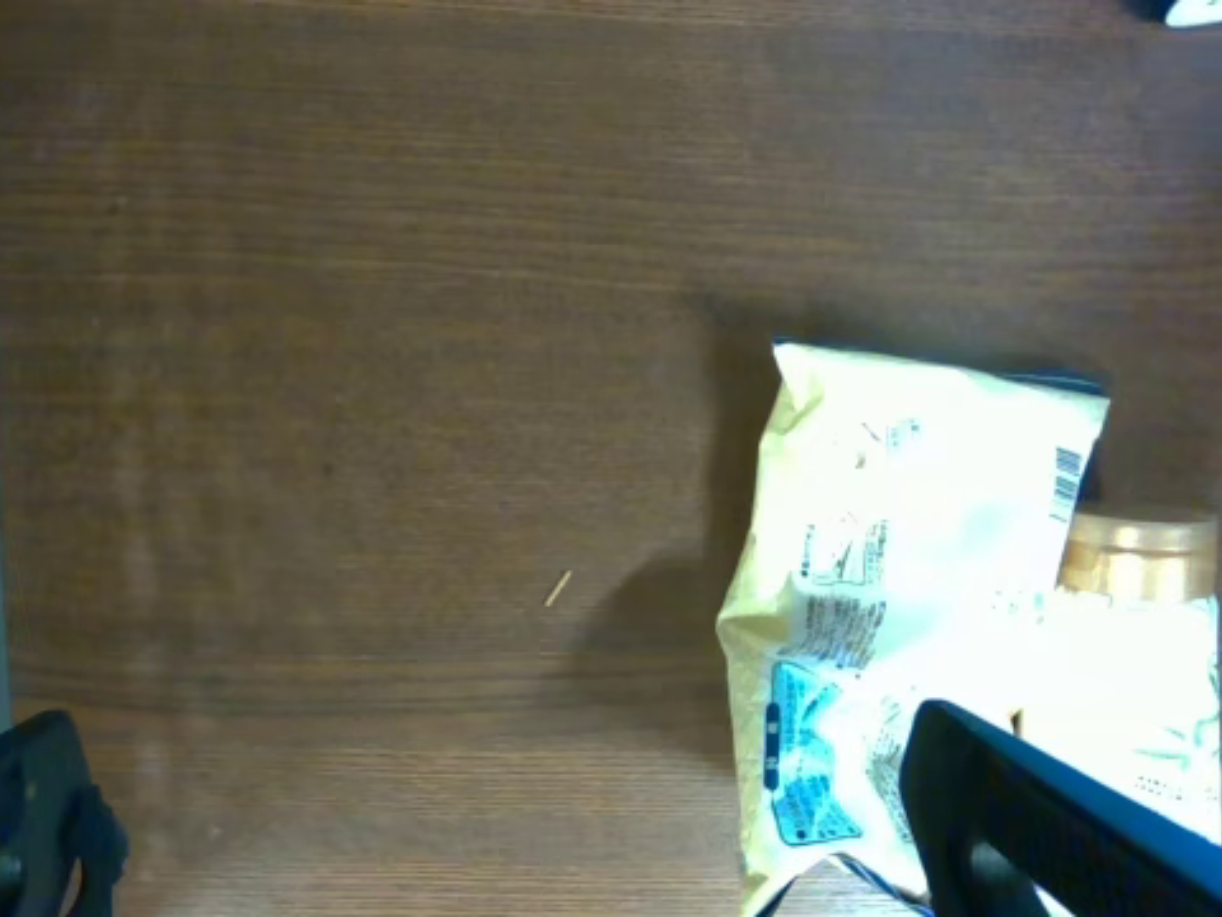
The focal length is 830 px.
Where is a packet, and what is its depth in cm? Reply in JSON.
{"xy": [920, 454], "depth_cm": 29.2}
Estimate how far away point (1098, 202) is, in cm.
32.6
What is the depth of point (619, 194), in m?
0.321
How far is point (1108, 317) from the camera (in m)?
0.325
